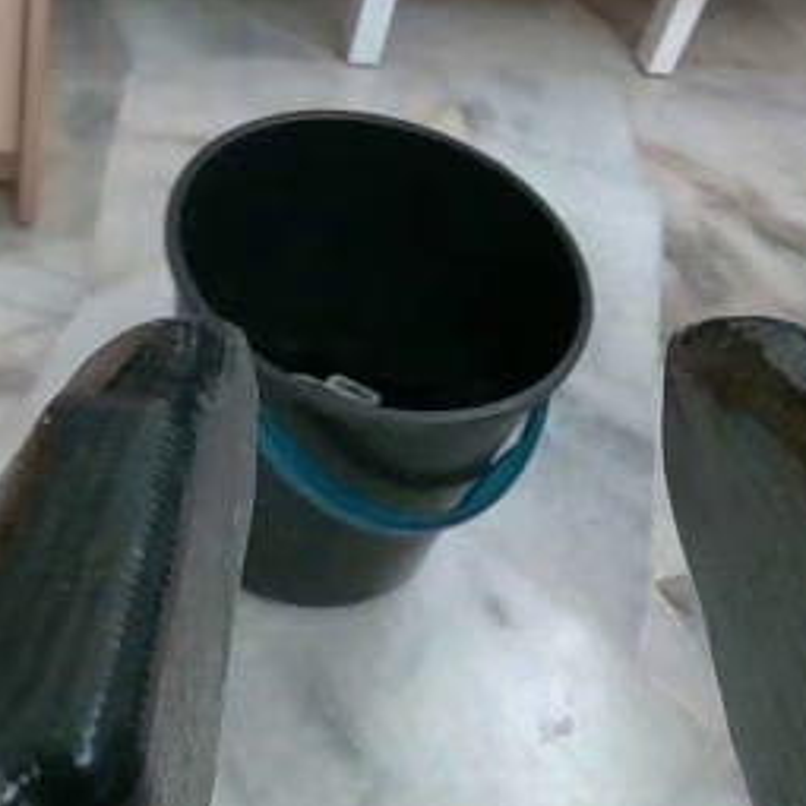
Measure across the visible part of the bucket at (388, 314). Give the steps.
True size: about 29.9 cm
Edge pixels: (341, 113), (440, 532)
Apparent size = sqrt((440 - 341)^2 + (532 - 113)^2) = 431 px
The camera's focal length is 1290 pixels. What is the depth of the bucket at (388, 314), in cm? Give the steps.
Depth = focal length * true size / apparent size = 1290 * 29.9 / 431 = 89.5 cm
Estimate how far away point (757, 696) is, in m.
0.08
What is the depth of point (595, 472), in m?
1.08
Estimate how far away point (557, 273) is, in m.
0.87
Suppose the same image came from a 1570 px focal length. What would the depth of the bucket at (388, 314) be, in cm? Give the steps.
Depth = focal length * true size / apparent size = 1570 * 29.9 / 431 = 108.9 cm
